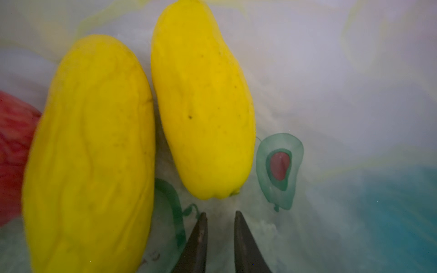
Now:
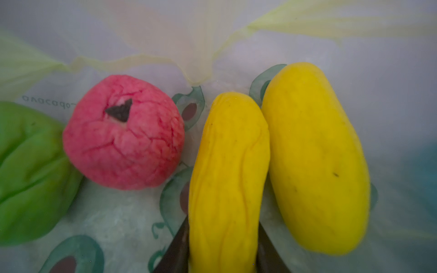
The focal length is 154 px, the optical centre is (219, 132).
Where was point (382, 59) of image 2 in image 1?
[342, 78]
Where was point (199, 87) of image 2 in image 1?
hidden
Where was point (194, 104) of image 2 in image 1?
hidden
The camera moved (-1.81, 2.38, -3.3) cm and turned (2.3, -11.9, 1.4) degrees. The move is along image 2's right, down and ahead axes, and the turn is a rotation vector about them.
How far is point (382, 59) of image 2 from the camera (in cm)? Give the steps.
In image 1: (342, 78)
Lens distortion: small
Corrected for the turn = (342, 78) rotated by (-2.3, 11.9, -1.4) degrees = (401, 70)
Shift in x = 401 − 382 = 19 px
Pixels from centre = 401 − 219 = 182 px
Depth = (focal length × move right − pixels from centre × move ahead) / shift = (154 × (-1.81) − 182 × (-3.3)) / 19 = (-278.74 − (-600.6)) / 19 = 321.86 / 19 = 16.9 cm
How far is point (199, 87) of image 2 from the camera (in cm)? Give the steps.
In image 1: hidden, so can't triangulate
Depth ≈ 16.0 cm
